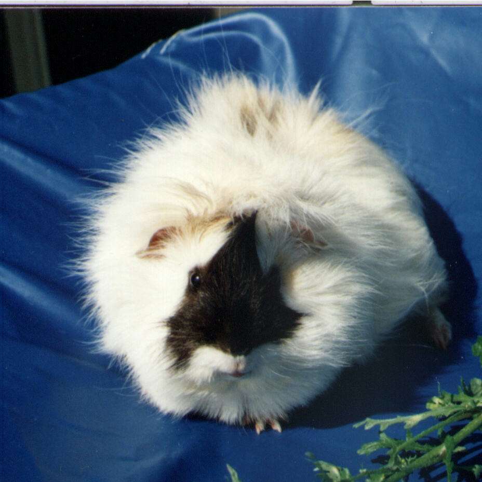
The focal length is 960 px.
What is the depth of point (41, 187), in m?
0.678
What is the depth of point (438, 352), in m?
0.587
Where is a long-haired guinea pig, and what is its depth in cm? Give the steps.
Pixel: (256, 253)
Edge pixels: (100, 329), (409, 183)
Size in pixels = sqrt((409 - 100)^2 + (329 - 183)^2) = 342 px
True size ≈ 17.5 cm
Distance from the camera = focal length * true size / size in pixels = 960 * 17.5 / 342 = 49.1 cm
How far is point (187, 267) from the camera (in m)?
0.462
